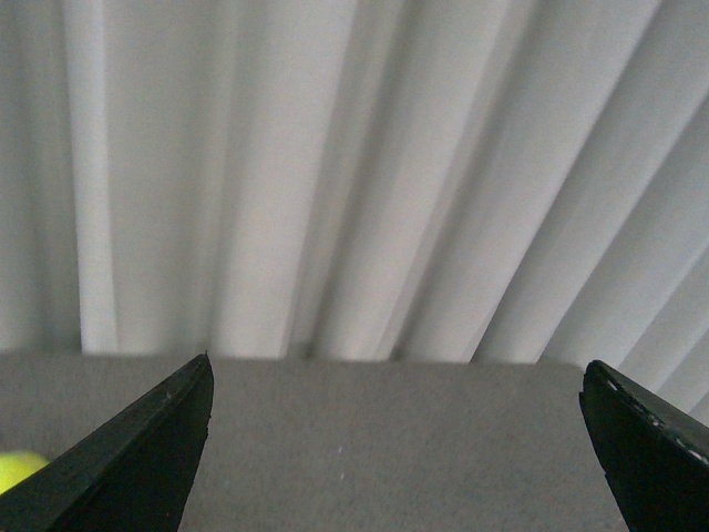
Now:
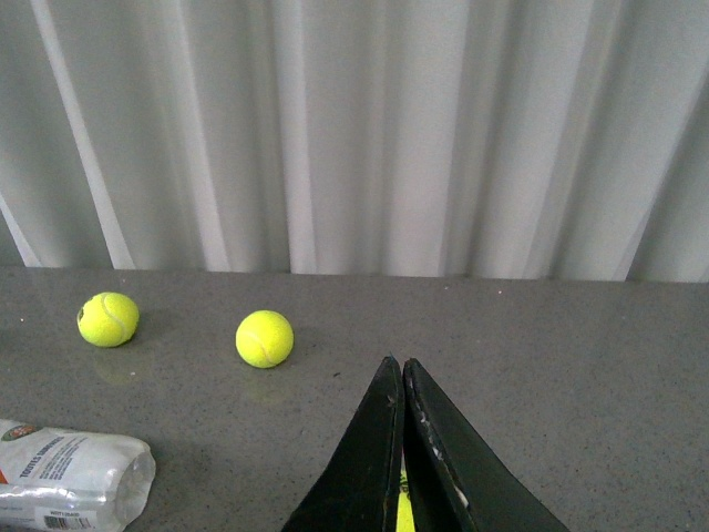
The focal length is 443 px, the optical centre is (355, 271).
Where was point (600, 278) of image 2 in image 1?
[447, 359]
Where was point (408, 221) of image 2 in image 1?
[246, 295]
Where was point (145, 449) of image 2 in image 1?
out of view
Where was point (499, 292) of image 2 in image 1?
[347, 380]
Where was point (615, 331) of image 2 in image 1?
[462, 432]
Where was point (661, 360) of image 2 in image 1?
[505, 469]
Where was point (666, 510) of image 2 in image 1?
out of view
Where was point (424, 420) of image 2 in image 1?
on the gripper
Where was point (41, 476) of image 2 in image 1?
out of view
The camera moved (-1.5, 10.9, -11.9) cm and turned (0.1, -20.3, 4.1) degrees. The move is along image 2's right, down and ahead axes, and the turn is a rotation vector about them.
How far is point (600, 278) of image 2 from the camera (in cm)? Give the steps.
Match in image 1: (447, 359)
Lens distortion: small
Corrected for the turn = (447, 359) rotated by (-0.1, 20.3, -4.1) degrees = (640, 360)
Parallax in y = 360 - 278 = 82 px
Pixels from centre = 360 - 271 = 89 px
Depth = (focal length · move down - pixels from centre · move ahead) / parallax = (443 · 10.9 - 89 · (-11.9)) / 82 = (4828.7 - (-1059.1)) / 82 = 5887.8 / 82 = 71.8 cm
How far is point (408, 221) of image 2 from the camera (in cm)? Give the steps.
Match in image 1: (246, 295)
Lens distortion: small
Corrected for the turn = (246, 295) rotated by (-0.1, 20.3, -4.1) degrees = (407, 297)
Parallax in y = 297 - 221 = 76 px
Pixels from centre = 297 - 271 = 26 px
Depth = (focal length · move down - pixels from centre · move ahead) / parallax = (443 · 10.9 - 26 · (-11.9)) / 76 = (4828.7 - (-309.4)) / 76 = 5138.1 / 76 = 67.6 cm
